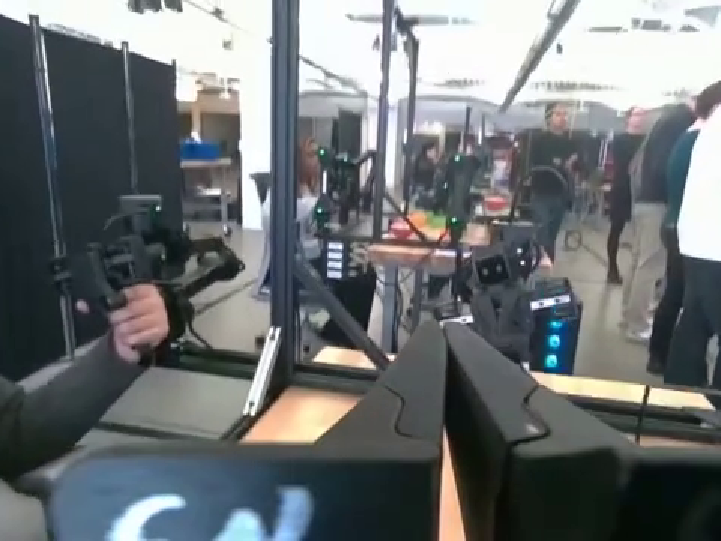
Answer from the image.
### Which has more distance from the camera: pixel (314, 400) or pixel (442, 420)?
pixel (314, 400)

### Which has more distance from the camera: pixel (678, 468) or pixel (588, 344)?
pixel (588, 344)

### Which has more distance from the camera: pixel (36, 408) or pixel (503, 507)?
pixel (36, 408)

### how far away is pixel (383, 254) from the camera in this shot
201.8 centimeters

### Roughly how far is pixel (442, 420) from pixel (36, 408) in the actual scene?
78.0 centimeters

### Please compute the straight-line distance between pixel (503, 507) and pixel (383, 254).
195.4 centimeters

